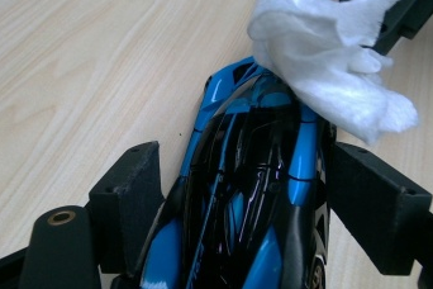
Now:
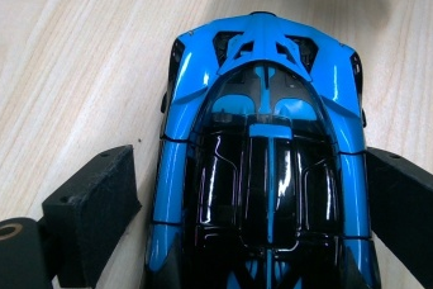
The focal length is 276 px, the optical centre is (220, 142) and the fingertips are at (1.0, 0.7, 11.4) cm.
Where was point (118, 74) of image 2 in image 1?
[170, 89]
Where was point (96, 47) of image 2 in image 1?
[157, 69]
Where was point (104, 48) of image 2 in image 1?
[162, 71]
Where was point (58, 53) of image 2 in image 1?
[130, 70]
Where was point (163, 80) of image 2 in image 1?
[200, 97]
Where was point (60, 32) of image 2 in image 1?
[132, 56]
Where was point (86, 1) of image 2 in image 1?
[153, 38]
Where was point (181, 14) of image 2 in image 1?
[218, 55]
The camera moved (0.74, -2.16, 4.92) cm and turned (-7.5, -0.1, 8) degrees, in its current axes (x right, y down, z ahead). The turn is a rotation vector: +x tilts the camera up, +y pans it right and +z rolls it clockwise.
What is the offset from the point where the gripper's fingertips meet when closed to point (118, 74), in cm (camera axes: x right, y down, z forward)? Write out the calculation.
In image 1: (170, 89)
Lens distortion: small
With the camera's turn undone = (170, 89) rotated by (7.5, 0.1, -8) degrees = (159, 58)
Disparity in x = 159 - 118 = 41 px
Pixels from centre = 159 - 220 = -61 px
Depth = (focal length * move right - pixels from centre * move ahead) / disparity = (276 * 0.74 - (-61) * 4.92) / 41 = (204.24 - (-300.12)) / 41 = 504.36 / 41 = 12.3 cm
Right of the camera = (x - centre x) * depth / focal length = (118 - 220) * 12.3 / 276 = -4.5 cm
Down from the camera = (y - centre y) * depth / focal length = (74 - 142) * 12.3 / 276 = -3.0 cm
From the fingertips = (right, down, depth) - fingertips = (-4.5, -3.0, 12.3) - (1.0, 0.7, 11.4) = (-5.5, -3.7, 0.9) cm
If I closed now, would that point be between the fingertips? no
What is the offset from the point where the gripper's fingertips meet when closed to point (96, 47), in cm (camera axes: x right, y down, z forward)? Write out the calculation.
In image 1: (157, 69)
Lens distortion: small
With the camera's turn undone = (157, 69) rotated by (7.5, 0.1, -8) degrees = (142, 39)
Disparity in x = 142 - 96 = 46 px
Pixels from centre = 142 - 220 = -78 px
Depth = (focal length * move right - pixels from centre * move ahead) / disparity = (276 * 0.74 - (-78) * 4.92) / 46 = (204.24 - (-383.76)) / 46 = 588 / 46 = 12.8 cm
Right of the camera = (x - centre x) * depth / focal length = (96 - 220) * 12.8 / 276 = -5.8 cm
Down from the camera = (y - centre y) * depth / focal length = (47 - 142) * 12.8 / 276 = -4.4 cm
From the fingertips = (right, down, depth) - fingertips = (-5.8, -4.4, 12.8) - (1.0, 0.7, 11.4) = (-6.8, -5.1, 1.4) cm
If I closed now, would that point be between the fingertips? no
